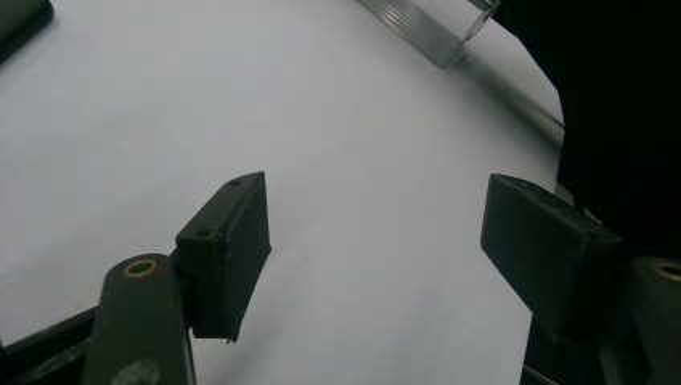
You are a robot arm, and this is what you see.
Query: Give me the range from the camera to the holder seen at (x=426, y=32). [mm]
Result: 378 mm, roughly.
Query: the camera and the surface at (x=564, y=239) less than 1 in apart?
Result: no
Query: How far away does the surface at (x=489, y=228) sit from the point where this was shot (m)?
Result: Roughly 0.109 m from the viewpoint.
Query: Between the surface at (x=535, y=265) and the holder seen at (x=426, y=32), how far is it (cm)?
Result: Best guess: 35.5 cm.
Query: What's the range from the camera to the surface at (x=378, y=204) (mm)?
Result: Roughly 221 mm.
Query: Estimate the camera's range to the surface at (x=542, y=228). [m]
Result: That's 0.081 m.
